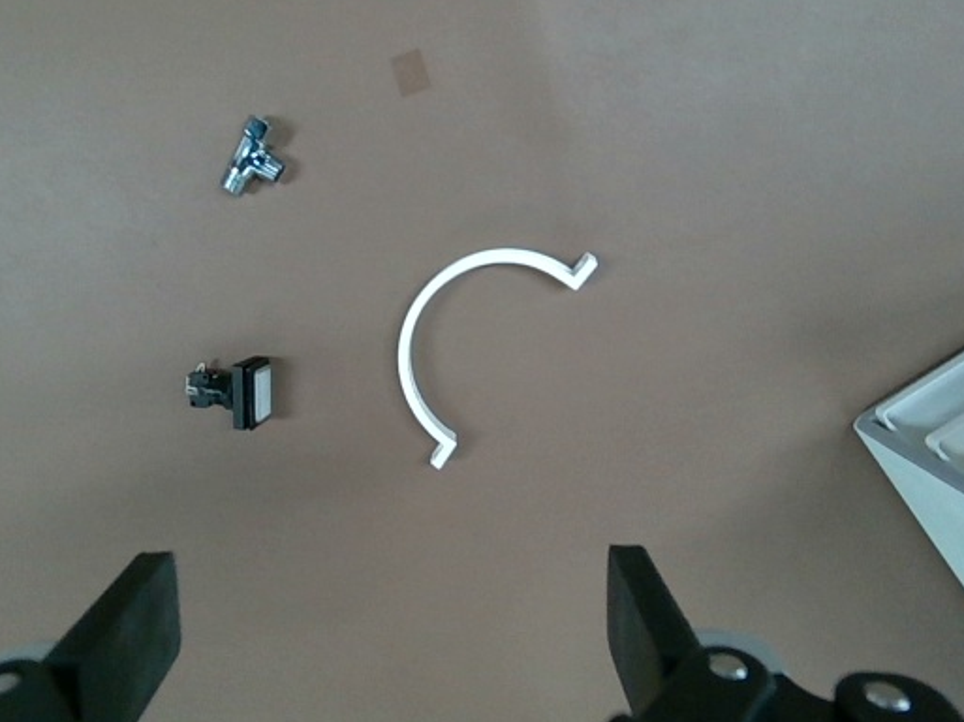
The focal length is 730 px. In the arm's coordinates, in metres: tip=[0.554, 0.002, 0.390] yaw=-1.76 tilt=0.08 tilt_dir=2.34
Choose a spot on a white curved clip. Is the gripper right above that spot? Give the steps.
White curved clip: at (568, 275)
Going straight down, the gripper lands at: (451, 291)
Gap right in the image ≈ 0.086 m
Gap up in the image ≈ 0.013 m
Image right, in the arm's axes = (cos(yaw), sin(yaw)) = (cos(-1.76), sin(-1.76)) = (-0.188, -0.982)
Image up, in the arm's axes = (-sin(yaw), cos(yaw)) = (0.982, -0.188)
Move = gap right × image right + gap up × image up = 0.086 × (-0.188, -0.982) + 0.013 × (0.982, -0.188) = (-0.003, -0.087) m
Goal = tip + move = (0.554, 0.002) + (-0.003, -0.087) = (0.551, -0.085) m
Length of the move = √((-0.003)² + (-0.087)²) = 0.087 m
Lined up (within 0.02 m)? 0.087 ≥ 0.02, so no
